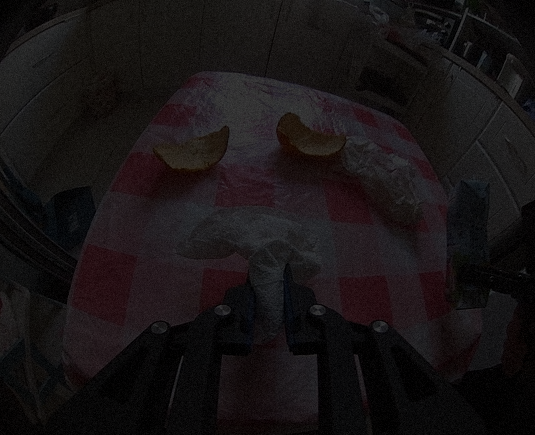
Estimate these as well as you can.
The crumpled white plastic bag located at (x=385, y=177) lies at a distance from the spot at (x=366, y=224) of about 63mm.
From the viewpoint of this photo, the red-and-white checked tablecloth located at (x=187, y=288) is 132mm away.
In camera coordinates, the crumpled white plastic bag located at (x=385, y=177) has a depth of 207mm.
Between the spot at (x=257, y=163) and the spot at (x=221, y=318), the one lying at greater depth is the spot at (x=257, y=163).
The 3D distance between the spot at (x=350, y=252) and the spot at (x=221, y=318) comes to 140mm.
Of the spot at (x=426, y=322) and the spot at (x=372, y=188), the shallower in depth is the spot at (x=426, y=322).
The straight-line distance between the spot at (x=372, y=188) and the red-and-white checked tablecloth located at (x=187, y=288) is 211mm.
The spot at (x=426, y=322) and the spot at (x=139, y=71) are 1465mm apart.
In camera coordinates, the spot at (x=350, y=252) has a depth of 176mm.
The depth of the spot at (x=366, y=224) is 198mm.
